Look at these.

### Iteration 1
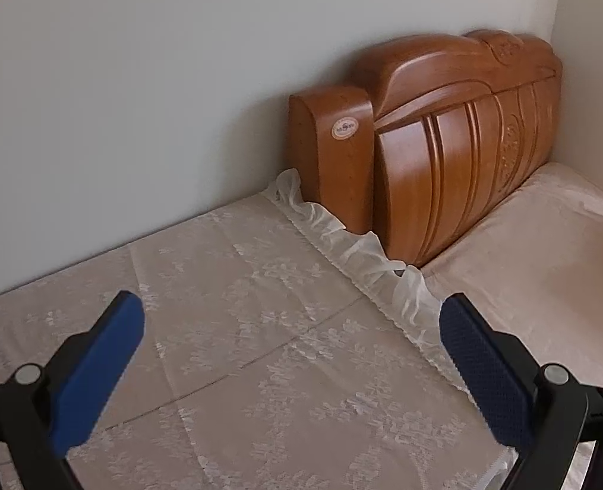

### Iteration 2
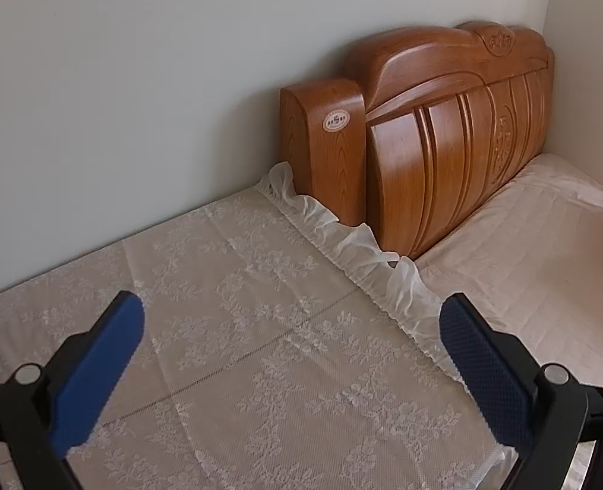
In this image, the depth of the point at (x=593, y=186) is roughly 1280 mm.
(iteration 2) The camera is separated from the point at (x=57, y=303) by 460 mm.
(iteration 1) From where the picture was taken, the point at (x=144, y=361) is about 419 mm away.
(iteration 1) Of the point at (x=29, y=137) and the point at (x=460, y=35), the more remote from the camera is the point at (x=460, y=35).
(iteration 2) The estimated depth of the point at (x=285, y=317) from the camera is 480 mm.
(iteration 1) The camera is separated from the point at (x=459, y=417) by 378 mm.
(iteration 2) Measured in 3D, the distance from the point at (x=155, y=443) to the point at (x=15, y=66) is 489 mm.
